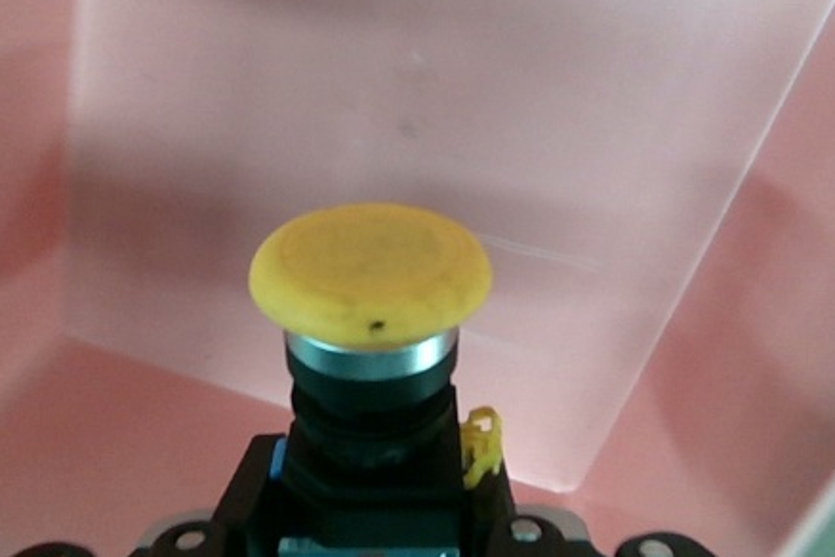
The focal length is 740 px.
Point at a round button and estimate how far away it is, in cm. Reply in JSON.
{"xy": [378, 275], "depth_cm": 13.0}
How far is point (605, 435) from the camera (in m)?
0.292
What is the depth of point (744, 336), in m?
0.215
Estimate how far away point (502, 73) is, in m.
0.239
